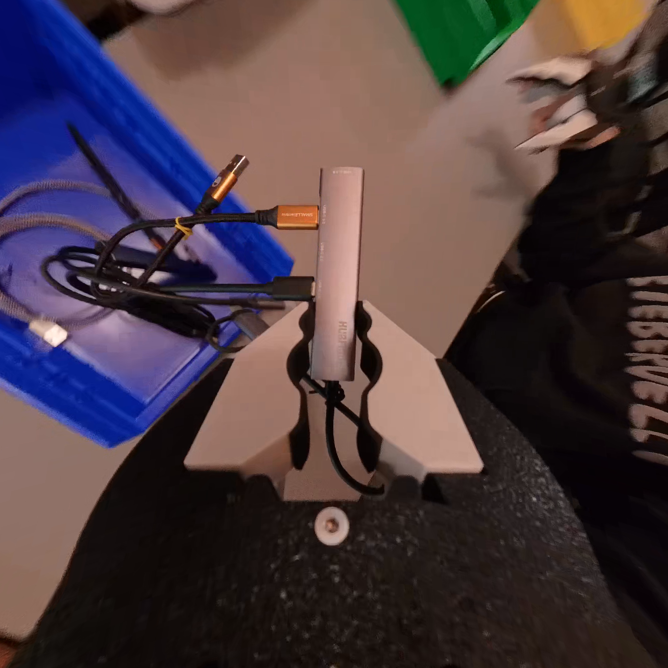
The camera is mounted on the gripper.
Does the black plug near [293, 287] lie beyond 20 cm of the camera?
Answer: no
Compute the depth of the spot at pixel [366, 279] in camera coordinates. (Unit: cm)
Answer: 42.5 cm
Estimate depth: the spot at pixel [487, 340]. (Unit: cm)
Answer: 52.2 cm
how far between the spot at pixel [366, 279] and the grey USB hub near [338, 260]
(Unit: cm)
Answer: 29.7 cm
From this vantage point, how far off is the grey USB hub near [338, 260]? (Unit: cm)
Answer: 13.5 cm
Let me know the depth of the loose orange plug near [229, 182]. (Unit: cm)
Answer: 15.7 cm
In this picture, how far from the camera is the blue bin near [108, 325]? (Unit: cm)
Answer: 28.8 cm
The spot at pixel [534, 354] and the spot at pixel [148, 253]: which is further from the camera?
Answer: the spot at pixel [534, 354]
